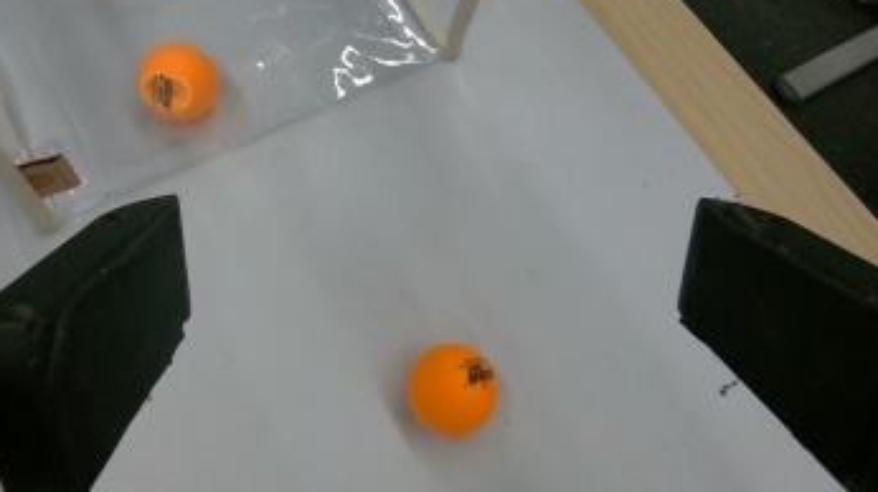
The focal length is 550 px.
Input: Cropping steadily from the right border, which object starts losing pixels first: the bagged ball near (178, 84) or the loose ball near (452, 386)?
Output: the loose ball
Input: With pixel x growing to the right, is the x of the loose ball near (452, 386) minus the x of the bagged ball near (178, 84) negative or positive?
Output: positive
